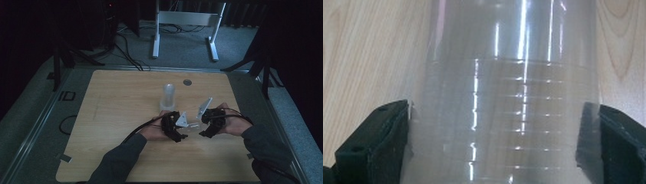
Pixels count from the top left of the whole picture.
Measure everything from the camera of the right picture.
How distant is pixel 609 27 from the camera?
192 mm

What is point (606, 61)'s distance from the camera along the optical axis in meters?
0.180

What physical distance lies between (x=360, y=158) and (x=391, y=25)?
0.578ft

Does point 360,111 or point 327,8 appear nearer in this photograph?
point 360,111

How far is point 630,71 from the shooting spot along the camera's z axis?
0.175 m

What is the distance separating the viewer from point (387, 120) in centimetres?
8.3

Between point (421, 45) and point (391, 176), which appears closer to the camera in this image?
point (391, 176)

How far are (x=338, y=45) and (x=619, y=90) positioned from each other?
206 mm

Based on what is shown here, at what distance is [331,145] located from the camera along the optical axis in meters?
0.177

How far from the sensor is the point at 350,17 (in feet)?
0.761

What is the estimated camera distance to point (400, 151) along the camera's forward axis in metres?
0.088

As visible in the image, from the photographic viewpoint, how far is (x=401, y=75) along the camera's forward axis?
0.645 feet

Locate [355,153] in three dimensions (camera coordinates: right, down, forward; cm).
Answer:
(-3.1, 1.5, 6.5)

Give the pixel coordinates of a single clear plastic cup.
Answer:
(514, 125)

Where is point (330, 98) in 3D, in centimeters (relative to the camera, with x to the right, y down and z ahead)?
(-11.3, 0.5, 19.6)

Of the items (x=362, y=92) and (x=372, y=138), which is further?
(x=362, y=92)

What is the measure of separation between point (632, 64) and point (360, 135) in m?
0.164
